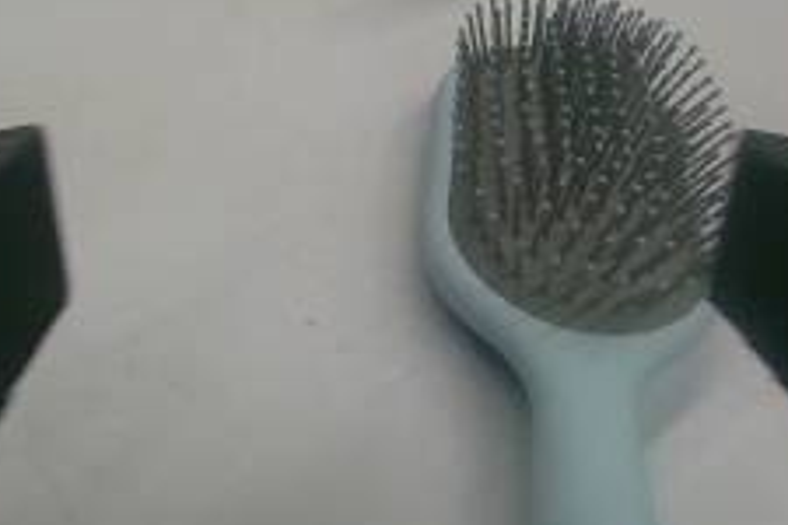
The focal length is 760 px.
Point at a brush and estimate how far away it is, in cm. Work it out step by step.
Position in the image: (576, 204)
Edge pixels: (450, 303), (704, 329)
Apparent size = √((704 - 450)² + (329 - 303)²) = 255 px
Actual size ≈ 5.5 cm
Distance from the camera = focal length · actual size / apparent size = 760 · 5.5 / 255 = 16.4 cm
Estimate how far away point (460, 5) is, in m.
0.28
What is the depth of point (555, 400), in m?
0.15
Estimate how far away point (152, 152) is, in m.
0.21
